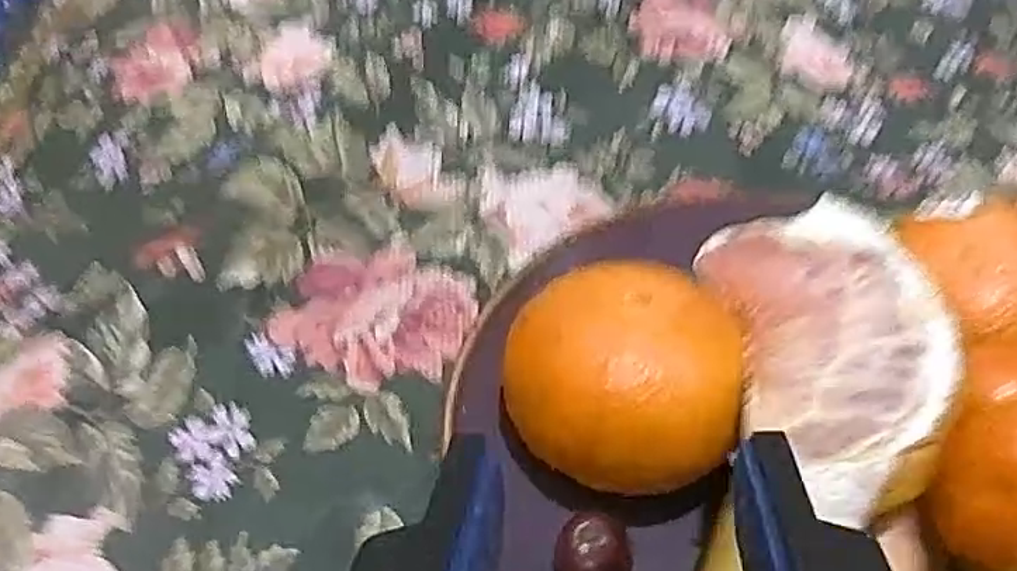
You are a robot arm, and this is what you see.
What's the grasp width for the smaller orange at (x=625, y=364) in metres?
0.057 meters
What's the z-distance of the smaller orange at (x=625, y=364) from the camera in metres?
0.193 meters
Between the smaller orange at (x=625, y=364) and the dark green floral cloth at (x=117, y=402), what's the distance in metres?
0.131 meters
